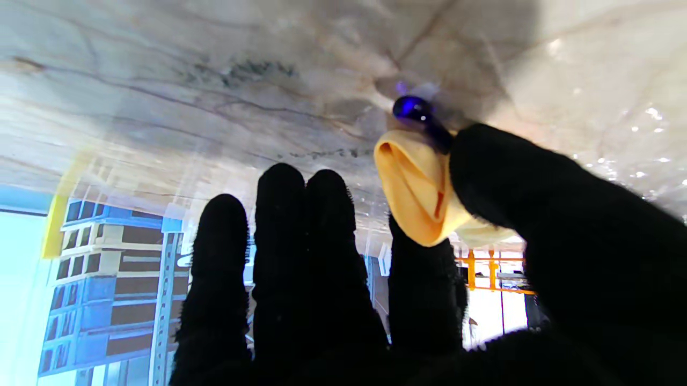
quick check: the spot at (83, 145) or the spot at (490, 181) closer to cam? the spot at (490, 181)
From where this photo was taken, how far away is the spot at (275, 117)? 9.7 cm
distance from camera to the spot at (193, 132)? 11.5 cm
